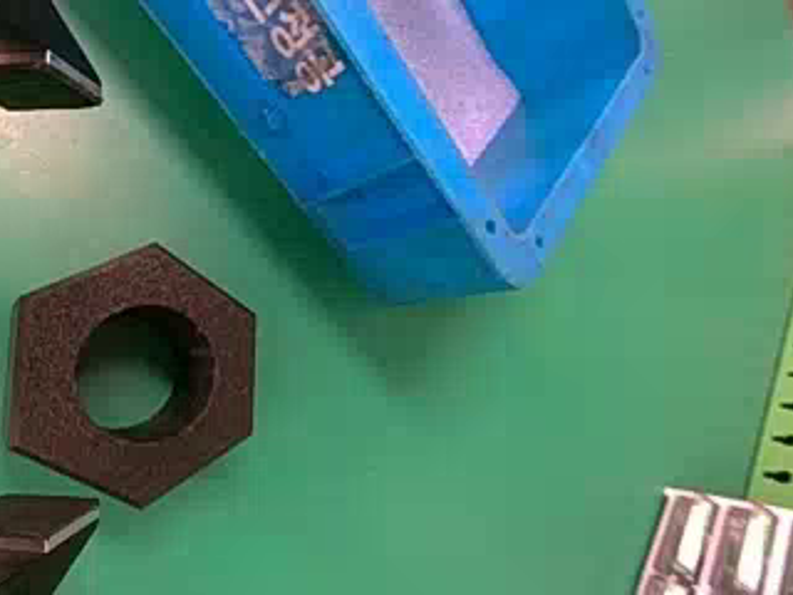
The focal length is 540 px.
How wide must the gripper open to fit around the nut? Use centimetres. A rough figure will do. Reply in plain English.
Close to 8 cm.

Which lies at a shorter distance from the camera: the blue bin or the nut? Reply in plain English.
The nut sits closer.

